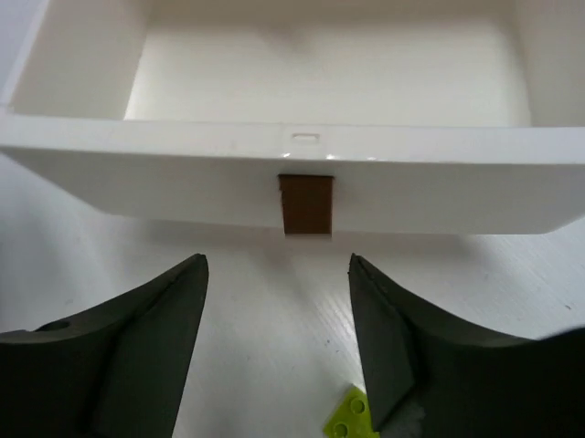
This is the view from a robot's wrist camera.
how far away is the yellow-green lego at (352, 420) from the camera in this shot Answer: About 20.1 cm
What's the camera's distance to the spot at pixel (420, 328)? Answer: About 7.7 cm
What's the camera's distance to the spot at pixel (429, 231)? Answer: About 17.8 cm
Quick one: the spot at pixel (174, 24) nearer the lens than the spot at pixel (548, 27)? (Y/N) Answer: N
